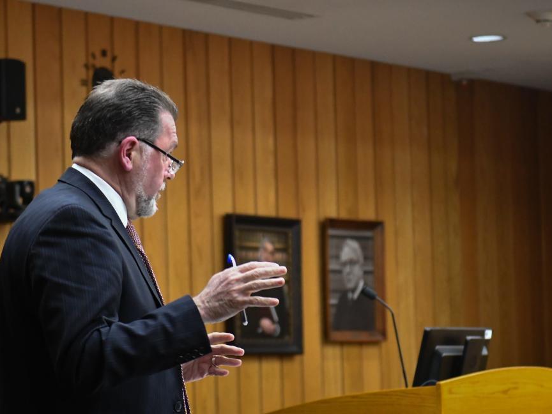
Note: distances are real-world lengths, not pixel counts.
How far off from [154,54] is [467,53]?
2.49 meters

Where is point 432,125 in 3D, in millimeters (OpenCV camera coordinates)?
(1102, -574, 12727)

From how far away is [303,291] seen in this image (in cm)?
1125

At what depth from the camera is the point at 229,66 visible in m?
10.8

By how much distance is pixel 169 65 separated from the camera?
1029 centimetres

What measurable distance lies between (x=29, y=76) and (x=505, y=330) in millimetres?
5237

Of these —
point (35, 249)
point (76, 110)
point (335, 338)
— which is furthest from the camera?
point (335, 338)

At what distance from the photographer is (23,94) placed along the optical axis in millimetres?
8893

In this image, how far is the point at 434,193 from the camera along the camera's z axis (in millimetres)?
12658

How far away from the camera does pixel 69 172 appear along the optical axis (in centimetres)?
420

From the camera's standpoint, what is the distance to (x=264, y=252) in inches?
427

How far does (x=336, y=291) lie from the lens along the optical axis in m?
11.5

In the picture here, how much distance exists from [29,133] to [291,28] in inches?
80.3

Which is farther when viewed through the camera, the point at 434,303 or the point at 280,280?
the point at 434,303

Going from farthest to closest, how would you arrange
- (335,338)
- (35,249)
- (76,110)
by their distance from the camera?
(335,338) → (76,110) → (35,249)

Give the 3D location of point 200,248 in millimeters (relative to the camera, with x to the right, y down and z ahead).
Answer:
(-436, 237, 10376)

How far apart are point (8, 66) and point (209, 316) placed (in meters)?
5.18

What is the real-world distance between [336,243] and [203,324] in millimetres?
7839

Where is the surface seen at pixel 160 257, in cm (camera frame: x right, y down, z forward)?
(-64, 28, 1004)

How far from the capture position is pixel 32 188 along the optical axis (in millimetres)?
8873

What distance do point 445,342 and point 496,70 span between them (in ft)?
17.4

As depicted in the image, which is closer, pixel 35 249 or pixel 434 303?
pixel 35 249
